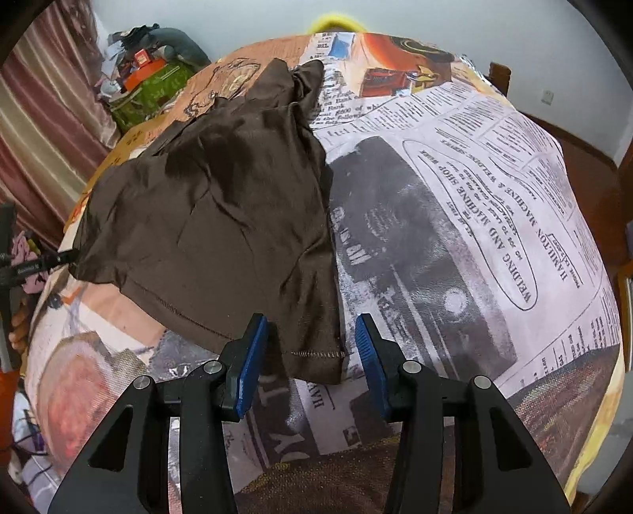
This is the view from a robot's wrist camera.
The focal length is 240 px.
Q: At which pixel can you see a green bag, and how far away, in inches? Write "N/A" for anything that's not in the picture.
A: 150,91, 37.4 in
Q: Distance between the garment seen at 222,222 and the surface at 144,290 please
(Unit: inches)
Write "N/A" for anything that's not in the picture.
A: Estimated: 2.9 in.
